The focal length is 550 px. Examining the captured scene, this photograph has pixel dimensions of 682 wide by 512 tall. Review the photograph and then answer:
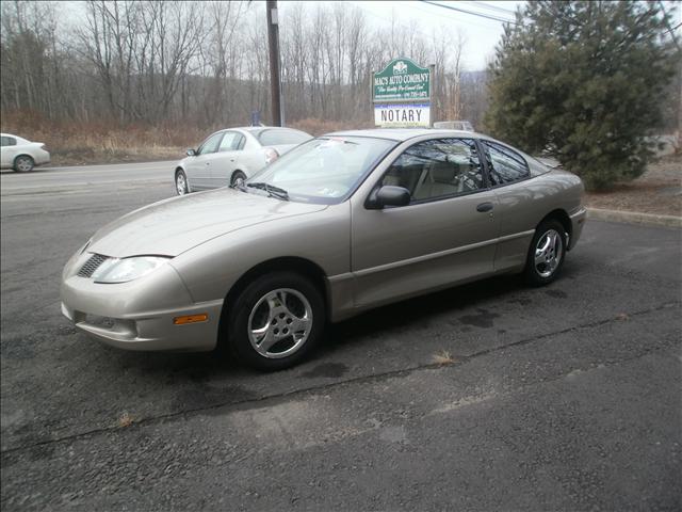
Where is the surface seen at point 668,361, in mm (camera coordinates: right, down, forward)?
(2149, 689, 3627)

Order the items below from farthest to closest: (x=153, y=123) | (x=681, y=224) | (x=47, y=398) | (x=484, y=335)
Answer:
1. (x=153, y=123)
2. (x=681, y=224)
3. (x=484, y=335)
4. (x=47, y=398)

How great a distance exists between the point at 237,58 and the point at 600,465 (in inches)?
1673

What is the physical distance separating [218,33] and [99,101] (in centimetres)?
963

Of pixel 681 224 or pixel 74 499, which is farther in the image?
pixel 681 224

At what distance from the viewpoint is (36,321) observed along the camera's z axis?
176 inches

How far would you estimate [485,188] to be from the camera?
4641mm

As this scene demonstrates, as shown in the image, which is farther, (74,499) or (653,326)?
(653,326)

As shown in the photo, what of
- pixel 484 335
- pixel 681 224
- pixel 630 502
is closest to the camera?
pixel 630 502

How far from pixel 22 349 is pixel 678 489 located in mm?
4063

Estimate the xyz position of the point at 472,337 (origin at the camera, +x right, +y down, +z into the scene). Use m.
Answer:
(0.96, 0.60, 4.04)

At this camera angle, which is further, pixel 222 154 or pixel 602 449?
pixel 222 154

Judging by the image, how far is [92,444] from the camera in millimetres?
2762

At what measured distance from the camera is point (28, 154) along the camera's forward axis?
2044cm

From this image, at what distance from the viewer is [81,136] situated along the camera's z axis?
2977cm

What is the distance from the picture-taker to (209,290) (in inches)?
126

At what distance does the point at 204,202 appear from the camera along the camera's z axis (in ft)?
13.8

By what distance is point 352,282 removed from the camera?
3.79 meters

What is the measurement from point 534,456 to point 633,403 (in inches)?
34.3

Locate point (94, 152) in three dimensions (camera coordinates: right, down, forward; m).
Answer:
(-12.34, -5.20, 27.66)

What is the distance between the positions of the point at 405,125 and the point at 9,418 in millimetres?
8737

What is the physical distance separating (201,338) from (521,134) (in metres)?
8.76

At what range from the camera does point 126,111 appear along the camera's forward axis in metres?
38.6
